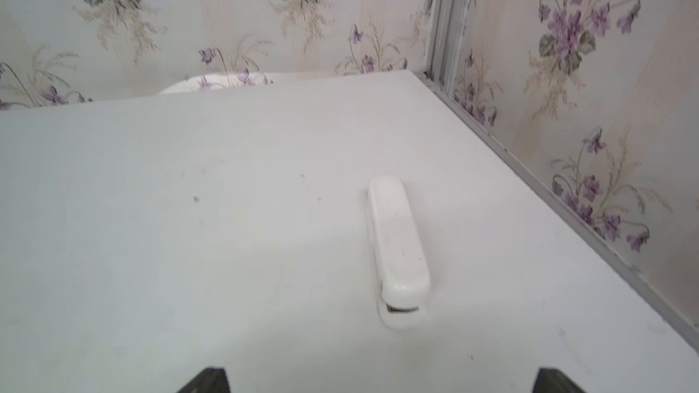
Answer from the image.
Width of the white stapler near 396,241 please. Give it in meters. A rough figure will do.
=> 0.03 m.
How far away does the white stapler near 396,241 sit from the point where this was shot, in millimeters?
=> 198 mm.
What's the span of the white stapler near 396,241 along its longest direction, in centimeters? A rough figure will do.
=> 10 cm.
